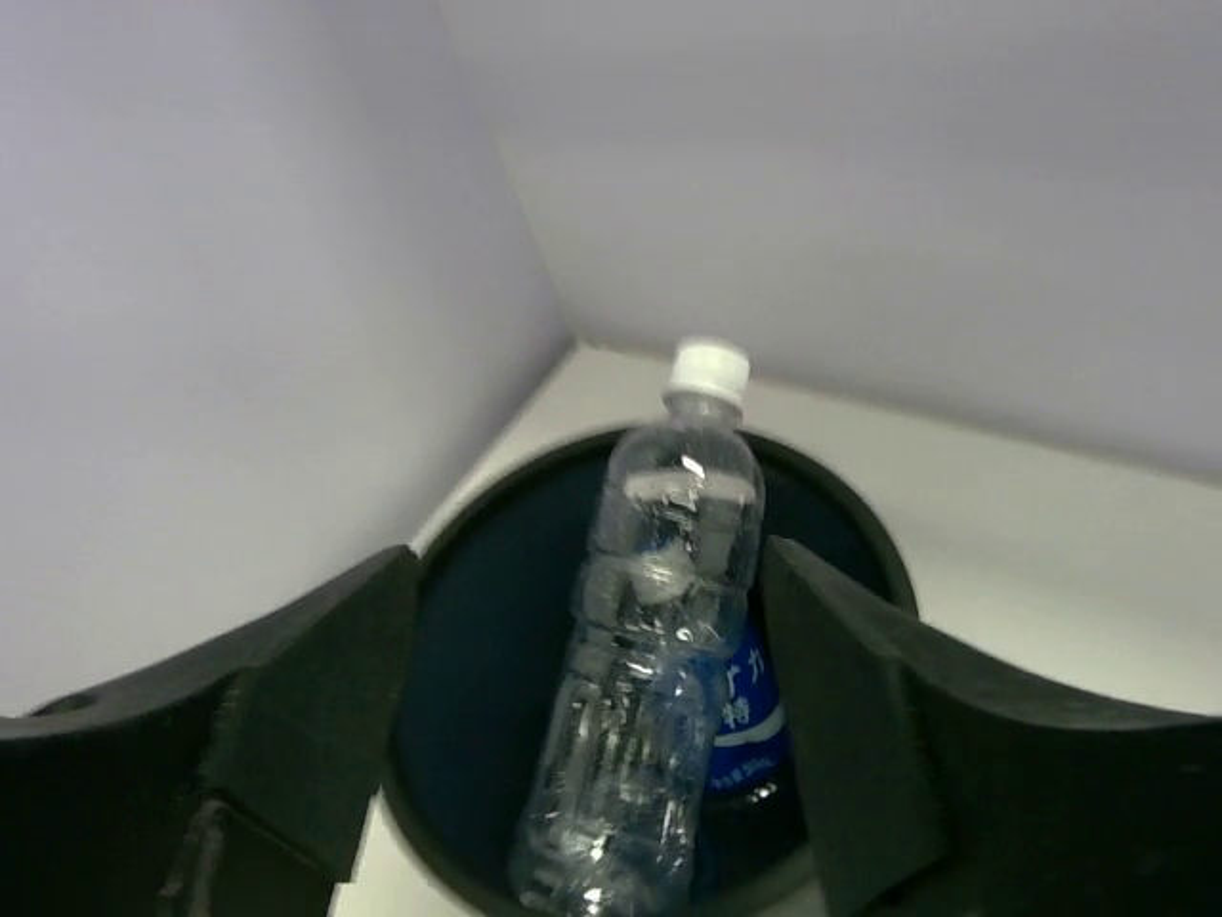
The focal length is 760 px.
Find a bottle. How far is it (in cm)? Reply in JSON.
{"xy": [604, 849], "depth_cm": 23.5}
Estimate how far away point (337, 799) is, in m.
0.108
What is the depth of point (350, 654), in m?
0.114
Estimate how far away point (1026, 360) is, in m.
0.514
